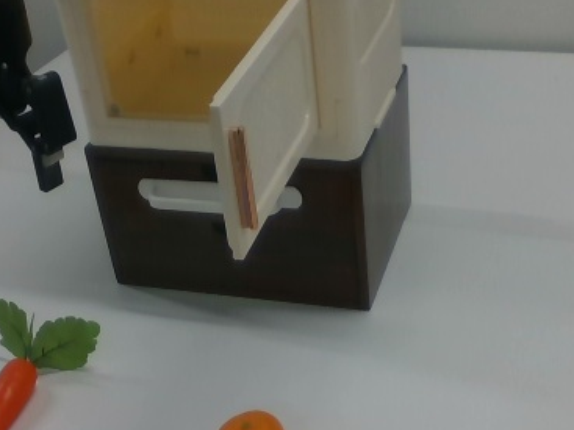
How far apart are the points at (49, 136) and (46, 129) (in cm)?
0.7
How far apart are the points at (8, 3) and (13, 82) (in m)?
0.061
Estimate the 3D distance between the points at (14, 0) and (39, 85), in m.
0.069
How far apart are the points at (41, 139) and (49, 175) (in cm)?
3.9
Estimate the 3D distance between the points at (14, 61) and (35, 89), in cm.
3.5
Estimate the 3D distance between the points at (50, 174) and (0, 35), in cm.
12.0
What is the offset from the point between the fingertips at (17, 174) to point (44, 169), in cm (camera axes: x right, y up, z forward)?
3.2, 0.1, -4.3
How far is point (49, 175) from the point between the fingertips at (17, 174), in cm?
5.6
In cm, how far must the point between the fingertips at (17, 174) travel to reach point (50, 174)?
5.9
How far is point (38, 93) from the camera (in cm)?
74.0
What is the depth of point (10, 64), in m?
0.751
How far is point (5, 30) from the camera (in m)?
0.739
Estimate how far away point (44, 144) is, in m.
0.762
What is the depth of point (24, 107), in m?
0.786
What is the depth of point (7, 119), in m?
0.773
